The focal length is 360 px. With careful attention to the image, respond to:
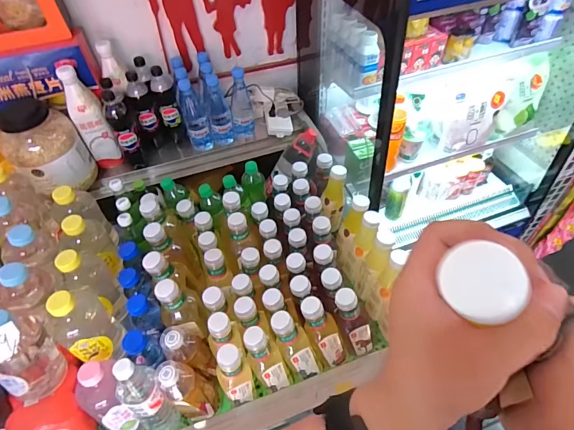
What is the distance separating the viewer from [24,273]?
2.110ft

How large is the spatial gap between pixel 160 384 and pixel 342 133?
82.5 cm

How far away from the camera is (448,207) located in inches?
55.87

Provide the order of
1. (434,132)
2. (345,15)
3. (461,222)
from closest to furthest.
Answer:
(461,222)
(345,15)
(434,132)

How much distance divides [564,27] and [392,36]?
89.4cm

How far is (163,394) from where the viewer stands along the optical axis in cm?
65.8

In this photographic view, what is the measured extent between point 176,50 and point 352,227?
773 mm

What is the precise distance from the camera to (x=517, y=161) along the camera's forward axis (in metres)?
1.441

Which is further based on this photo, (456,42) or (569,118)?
(569,118)

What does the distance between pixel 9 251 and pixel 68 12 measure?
0.663 m

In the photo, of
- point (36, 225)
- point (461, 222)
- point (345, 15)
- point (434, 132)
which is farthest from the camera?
point (434, 132)

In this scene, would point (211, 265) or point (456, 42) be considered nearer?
point (211, 265)

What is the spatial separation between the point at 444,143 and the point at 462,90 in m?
0.178

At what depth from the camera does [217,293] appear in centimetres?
73.4

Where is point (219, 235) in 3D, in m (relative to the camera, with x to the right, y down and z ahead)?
(-0.177, 0.055, 0.960)

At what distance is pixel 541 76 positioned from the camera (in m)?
1.191

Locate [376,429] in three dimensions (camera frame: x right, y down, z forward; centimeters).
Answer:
(5.4, 12.8, 21.8)

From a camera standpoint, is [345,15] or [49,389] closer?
[49,389]

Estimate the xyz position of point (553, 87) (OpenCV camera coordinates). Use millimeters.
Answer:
(927, -445, 1270)

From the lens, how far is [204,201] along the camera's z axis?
37.21 inches

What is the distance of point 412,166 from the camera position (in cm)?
117.7

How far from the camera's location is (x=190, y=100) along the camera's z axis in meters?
1.047

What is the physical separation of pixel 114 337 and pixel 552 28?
4.750ft
